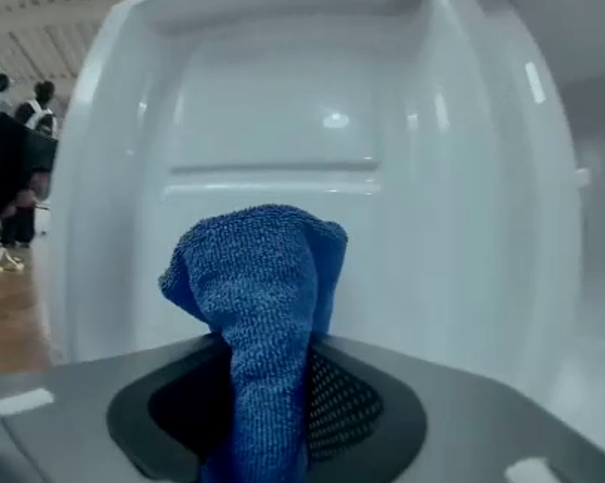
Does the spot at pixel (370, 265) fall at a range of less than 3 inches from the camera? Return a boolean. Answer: False
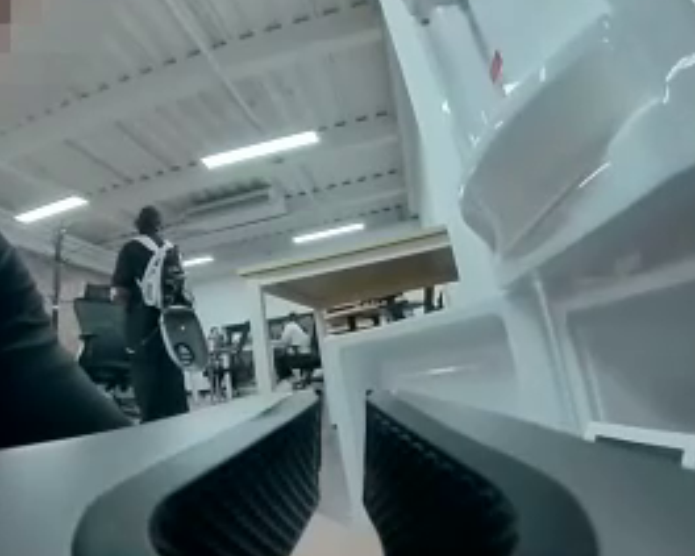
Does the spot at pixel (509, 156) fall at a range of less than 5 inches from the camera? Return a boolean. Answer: False
